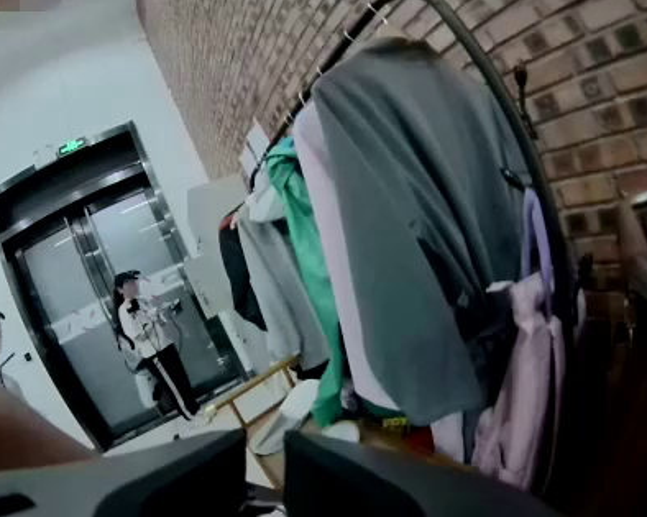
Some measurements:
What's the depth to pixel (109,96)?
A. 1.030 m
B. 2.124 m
B
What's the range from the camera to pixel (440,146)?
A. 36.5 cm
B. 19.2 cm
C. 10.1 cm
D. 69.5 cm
A
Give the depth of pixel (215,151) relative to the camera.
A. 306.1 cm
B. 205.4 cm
B
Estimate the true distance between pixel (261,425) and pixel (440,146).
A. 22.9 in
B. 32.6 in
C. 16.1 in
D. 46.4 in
B
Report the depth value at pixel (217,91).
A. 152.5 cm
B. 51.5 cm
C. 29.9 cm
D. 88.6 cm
A
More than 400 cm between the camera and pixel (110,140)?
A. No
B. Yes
A
